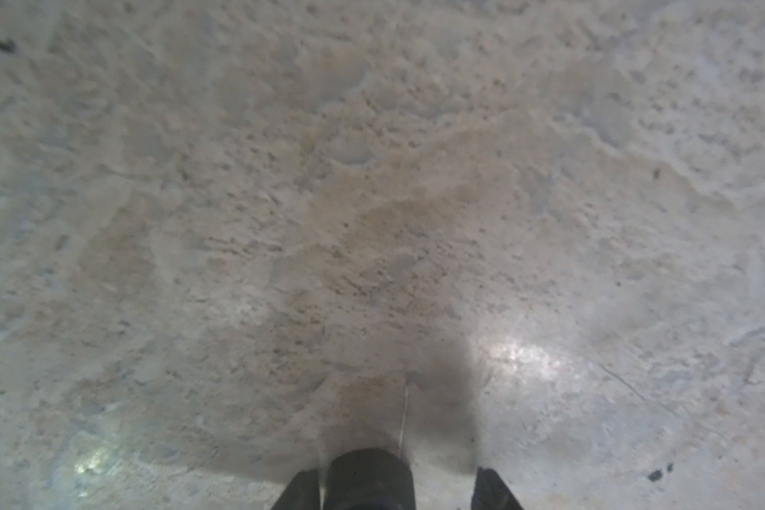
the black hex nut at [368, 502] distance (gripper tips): 0.9 cm
